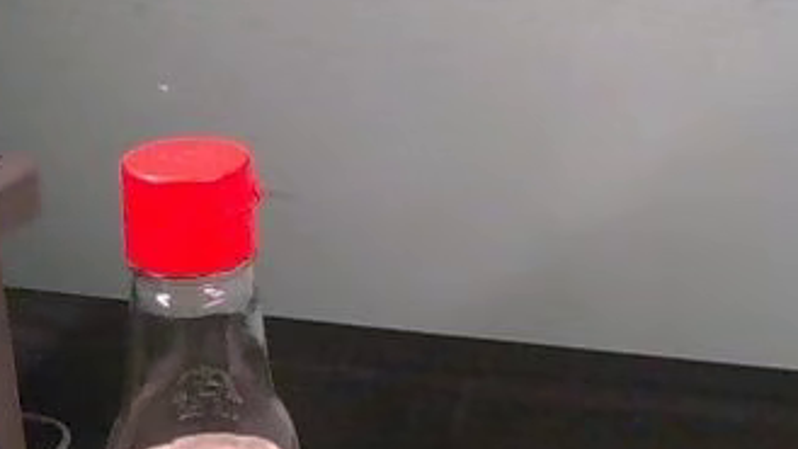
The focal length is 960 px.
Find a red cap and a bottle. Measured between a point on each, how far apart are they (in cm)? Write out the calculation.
Red cap: at (187, 188), depth: about 19.6 cm
Bottle: at (202, 416), depth: about 21.6 cm
Gap across the image: about 5.2 cm
Depth gap = 21.6 - 19.6 = 2.0 cm
Straight-line distance = sqrt(gap across the image^2 + depth gap^2) = sqrt(5.2^2 + 2.0^2) = 5.6 cm
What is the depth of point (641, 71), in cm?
72.8
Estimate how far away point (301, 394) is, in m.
0.444
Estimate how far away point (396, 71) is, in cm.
76.7
